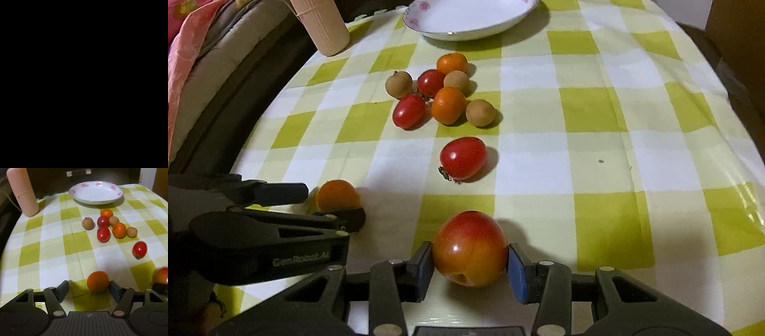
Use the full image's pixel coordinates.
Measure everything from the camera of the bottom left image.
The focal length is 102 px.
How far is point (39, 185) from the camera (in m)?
0.299
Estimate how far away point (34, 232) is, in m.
0.241
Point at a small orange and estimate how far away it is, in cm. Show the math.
Position in the image: (98, 281)
Endpoints: (87, 285), (108, 278)
Size in the image = sqrt((108 - 87)^2 + (285 - 278)^2) = 22 px
True size: about 3.4 cm
Distance from the camera = focal length * true size / size in the image = 102 * 3.4 / 22 = 15.8 cm
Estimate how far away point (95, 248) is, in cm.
20.8
